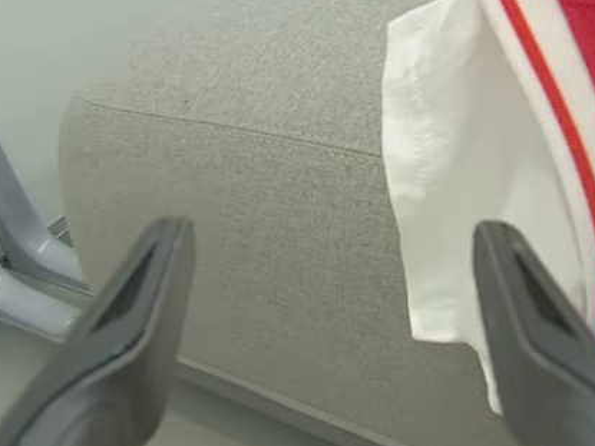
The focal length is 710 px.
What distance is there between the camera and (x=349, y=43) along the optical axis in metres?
0.467

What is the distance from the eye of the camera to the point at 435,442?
0.459 m

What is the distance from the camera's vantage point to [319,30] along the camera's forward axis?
0.488 metres

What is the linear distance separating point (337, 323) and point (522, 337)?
358 mm

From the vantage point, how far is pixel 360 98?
424mm

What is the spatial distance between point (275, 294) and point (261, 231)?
45 millimetres

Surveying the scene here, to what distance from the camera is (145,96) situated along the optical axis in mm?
503

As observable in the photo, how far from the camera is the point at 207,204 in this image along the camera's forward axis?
1.523 feet

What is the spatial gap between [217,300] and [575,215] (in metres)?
0.348

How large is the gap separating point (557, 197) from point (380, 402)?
11.69 inches

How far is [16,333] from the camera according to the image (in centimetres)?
81.8

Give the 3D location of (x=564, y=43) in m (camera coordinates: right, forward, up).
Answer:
(0.068, 0.176, 0.046)

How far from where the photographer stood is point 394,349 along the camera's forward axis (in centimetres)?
42.5

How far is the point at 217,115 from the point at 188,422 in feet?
1.121

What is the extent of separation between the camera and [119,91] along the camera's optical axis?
0.519m

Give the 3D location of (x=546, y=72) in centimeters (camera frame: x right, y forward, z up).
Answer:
(6.4, 17.9, 3.9)

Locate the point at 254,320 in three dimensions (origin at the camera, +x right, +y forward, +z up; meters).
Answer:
(-0.029, 0.489, -0.067)

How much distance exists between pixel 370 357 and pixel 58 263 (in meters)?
0.474
